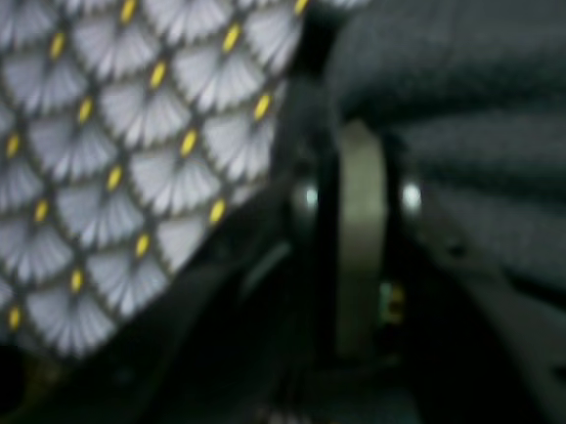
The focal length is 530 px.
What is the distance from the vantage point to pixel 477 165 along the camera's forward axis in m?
0.151

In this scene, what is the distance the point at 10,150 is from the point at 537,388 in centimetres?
19.3

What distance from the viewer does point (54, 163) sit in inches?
7.73

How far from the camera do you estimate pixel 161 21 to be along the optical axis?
190mm

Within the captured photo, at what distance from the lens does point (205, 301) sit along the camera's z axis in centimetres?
7.7

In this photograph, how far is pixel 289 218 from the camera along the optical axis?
0.324 feet

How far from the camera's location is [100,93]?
0.636ft

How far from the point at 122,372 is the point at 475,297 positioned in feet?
0.156

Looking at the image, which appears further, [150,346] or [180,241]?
[180,241]

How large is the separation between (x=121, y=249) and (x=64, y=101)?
0.056 metres

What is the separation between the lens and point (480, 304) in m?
0.072

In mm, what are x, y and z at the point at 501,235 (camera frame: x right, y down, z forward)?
(65, 7, 151)

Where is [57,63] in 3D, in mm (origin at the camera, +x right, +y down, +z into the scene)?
(-79, -53, 196)

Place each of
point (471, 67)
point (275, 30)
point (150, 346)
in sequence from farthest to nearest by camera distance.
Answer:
point (275, 30), point (471, 67), point (150, 346)

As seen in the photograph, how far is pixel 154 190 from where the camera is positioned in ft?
0.624

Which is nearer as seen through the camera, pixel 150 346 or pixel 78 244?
pixel 150 346

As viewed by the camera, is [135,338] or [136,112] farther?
[136,112]

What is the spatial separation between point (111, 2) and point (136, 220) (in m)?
0.078

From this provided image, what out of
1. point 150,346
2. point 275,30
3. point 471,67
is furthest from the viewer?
point 275,30

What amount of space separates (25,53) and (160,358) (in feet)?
0.556

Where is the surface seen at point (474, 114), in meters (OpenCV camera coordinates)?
(0.057, -0.029, 0.153)

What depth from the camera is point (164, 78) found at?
0.190 metres
